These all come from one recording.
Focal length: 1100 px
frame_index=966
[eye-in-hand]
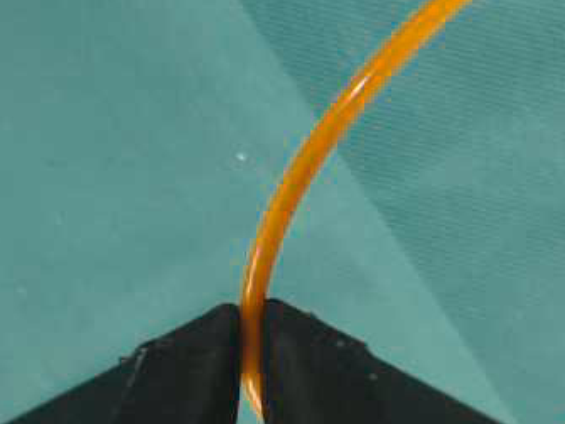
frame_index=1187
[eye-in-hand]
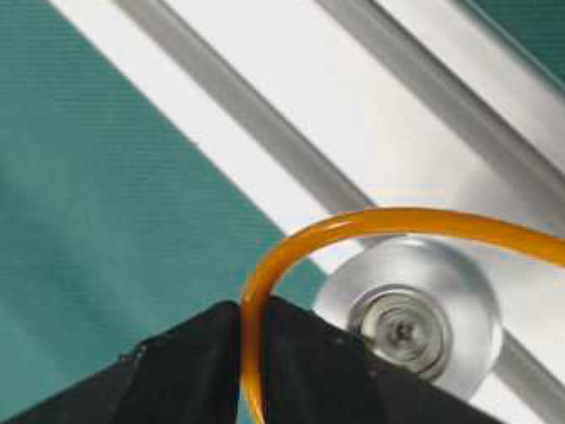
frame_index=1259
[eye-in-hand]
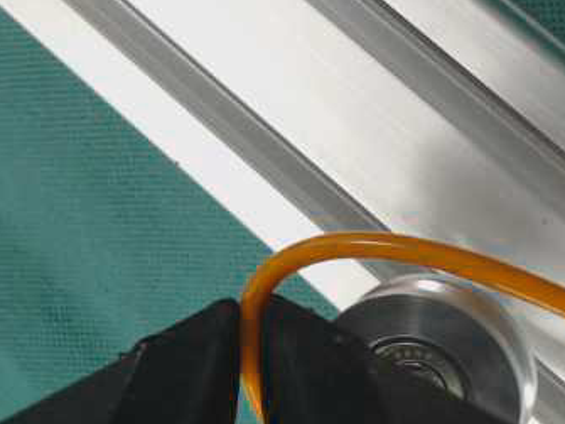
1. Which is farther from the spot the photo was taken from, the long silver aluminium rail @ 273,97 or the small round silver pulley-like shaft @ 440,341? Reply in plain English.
Of the long silver aluminium rail @ 273,97 and the small round silver pulley-like shaft @ 440,341, the one farther from the camera is the long silver aluminium rail.
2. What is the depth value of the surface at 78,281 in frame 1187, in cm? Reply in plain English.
The estimated depth of the surface at 78,281 in frame 1187 from the camera is 28.7 cm.
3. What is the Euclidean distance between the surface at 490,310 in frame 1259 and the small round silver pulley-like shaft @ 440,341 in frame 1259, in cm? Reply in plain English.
The 3D distance between the surface at 490,310 in frame 1259 and the small round silver pulley-like shaft @ 440,341 in frame 1259 comes to 1.7 cm.
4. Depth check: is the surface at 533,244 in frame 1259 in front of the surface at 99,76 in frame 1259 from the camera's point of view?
Yes
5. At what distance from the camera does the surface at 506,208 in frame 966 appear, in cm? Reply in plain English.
The surface at 506,208 in frame 966 sits 28.1 cm from the camera.
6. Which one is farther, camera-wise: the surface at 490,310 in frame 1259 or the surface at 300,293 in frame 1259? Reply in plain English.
When the surface at 490,310 in frame 1259 and the surface at 300,293 in frame 1259 are compared by camera distance, the farther is the surface at 300,293 in frame 1259.
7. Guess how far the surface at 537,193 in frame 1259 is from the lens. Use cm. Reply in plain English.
The distance between the lens and the surface at 537,193 in frame 1259 is 18.4 cm.
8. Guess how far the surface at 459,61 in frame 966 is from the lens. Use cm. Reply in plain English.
The camera's distance to the surface at 459,61 in frame 966 comes out to 27.5 cm.
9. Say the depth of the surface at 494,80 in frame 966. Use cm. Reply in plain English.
The depth of the surface at 494,80 in frame 966 is 27.5 cm.
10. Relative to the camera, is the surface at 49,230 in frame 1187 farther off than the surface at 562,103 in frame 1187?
Yes
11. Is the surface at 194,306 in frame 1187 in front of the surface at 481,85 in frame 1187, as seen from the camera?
No
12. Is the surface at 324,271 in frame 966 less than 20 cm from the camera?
No
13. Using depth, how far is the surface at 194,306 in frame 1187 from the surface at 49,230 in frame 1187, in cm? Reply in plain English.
Taking depth into account, the surface at 194,306 in frame 1187 and the surface at 49,230 in frame 1187 are 4.5 cm apart.
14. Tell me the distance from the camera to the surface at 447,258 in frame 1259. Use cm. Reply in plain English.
Along the camera's viewing axis, the surface at 447,258 in frame 1259 is 17.0 cm out.
